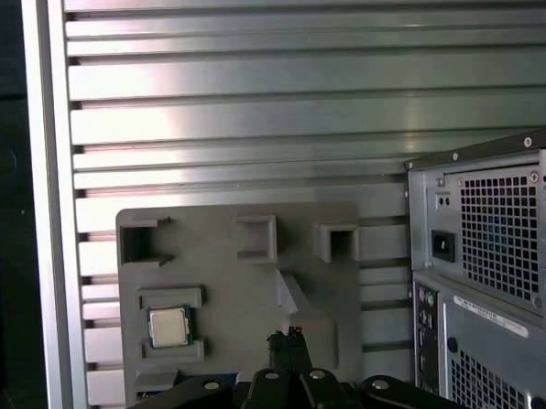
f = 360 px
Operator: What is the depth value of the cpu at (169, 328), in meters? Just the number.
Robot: 0.310
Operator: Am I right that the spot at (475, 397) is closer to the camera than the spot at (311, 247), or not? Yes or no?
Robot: Yes.
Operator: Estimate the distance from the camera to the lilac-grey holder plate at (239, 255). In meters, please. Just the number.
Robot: 0.301
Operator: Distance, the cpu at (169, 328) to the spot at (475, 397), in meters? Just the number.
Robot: 0.238
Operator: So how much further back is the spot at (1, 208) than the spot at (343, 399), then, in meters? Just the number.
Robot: 1.053
